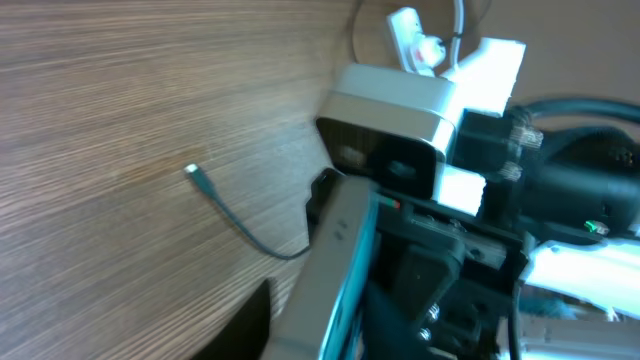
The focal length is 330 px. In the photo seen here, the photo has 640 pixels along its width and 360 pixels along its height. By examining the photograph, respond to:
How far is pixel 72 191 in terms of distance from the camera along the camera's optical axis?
25.6cm

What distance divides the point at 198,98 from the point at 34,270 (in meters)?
0.195

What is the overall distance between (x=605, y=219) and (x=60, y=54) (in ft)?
1.243

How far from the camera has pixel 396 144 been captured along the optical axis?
0.307ft

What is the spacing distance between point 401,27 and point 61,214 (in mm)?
520

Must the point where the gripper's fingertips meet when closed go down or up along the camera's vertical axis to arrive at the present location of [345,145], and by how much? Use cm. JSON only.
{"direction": "up", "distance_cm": 4.6}

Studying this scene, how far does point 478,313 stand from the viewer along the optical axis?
0.149 metres

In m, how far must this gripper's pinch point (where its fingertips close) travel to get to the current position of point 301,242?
0.309

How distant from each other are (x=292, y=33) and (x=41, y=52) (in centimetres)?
25.7

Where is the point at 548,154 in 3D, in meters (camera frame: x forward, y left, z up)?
(0.168, -0.119, 0.014)

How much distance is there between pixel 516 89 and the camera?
2.509 feet

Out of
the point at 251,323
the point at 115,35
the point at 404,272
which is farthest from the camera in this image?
the point at 115,35

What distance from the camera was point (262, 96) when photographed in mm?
375

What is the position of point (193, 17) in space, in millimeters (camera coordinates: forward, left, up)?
(327, 129, 167)

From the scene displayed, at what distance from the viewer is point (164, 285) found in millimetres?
296

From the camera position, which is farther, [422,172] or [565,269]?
[565,269]

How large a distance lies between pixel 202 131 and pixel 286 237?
0.502 feet

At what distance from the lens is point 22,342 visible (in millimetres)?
233

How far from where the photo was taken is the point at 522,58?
732 mm

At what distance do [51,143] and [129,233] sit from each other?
9.1 centimetres

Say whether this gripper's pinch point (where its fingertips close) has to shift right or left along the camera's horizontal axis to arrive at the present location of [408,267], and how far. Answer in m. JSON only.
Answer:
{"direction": "right", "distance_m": 0.034}

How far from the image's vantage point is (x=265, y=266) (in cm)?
36.5

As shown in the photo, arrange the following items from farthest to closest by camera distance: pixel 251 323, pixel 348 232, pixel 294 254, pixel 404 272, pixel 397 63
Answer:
pixel 397 63 > pixel 294 254 > pixel 404 272 > pixel 348 232 > pixel 251 323

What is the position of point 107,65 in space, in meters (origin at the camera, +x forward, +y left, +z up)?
(0.276, 0.183, 0.099)

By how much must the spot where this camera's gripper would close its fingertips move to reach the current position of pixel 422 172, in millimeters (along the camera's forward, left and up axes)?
(6, -33, 36)

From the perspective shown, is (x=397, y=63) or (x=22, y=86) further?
(x=397, y=63)

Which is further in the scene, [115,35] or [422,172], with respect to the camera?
[115,35]
